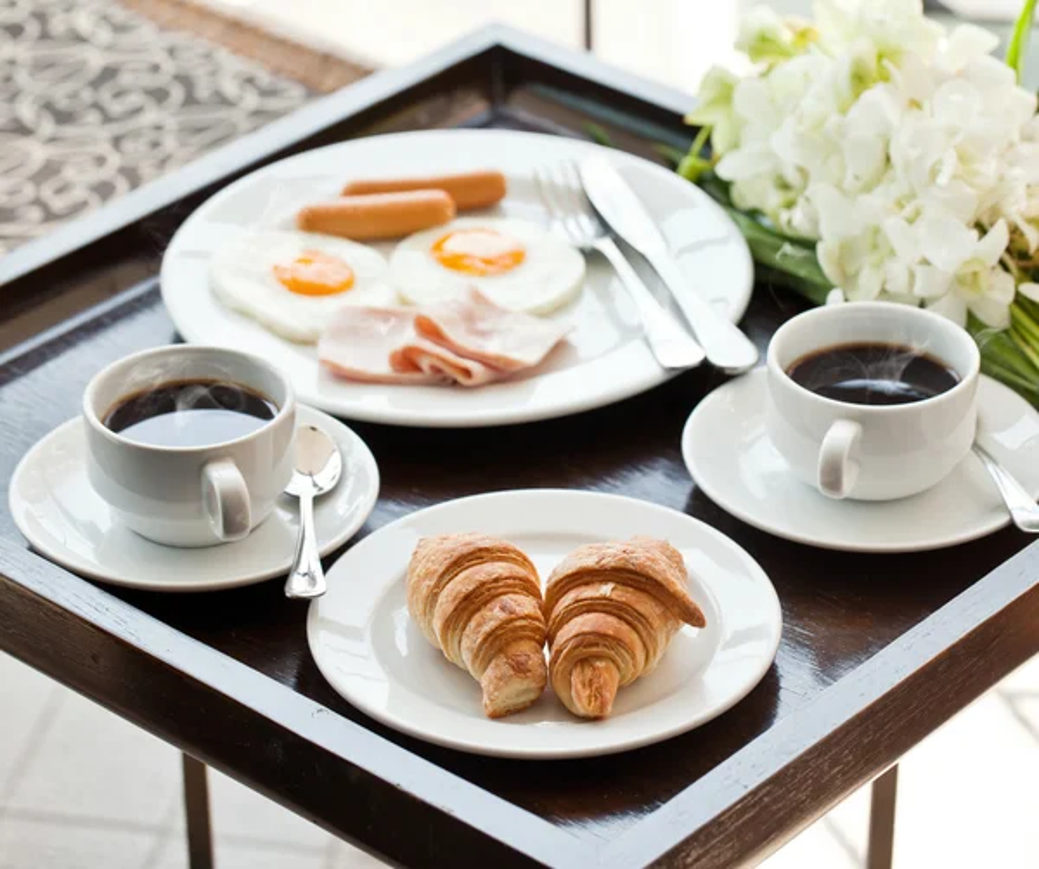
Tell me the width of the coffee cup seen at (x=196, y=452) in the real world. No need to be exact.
about 8 cm
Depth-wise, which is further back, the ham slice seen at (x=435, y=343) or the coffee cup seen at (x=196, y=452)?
the ham slice
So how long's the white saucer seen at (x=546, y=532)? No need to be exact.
about 18 cm
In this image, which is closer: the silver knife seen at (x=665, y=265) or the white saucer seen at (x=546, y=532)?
the white saucer
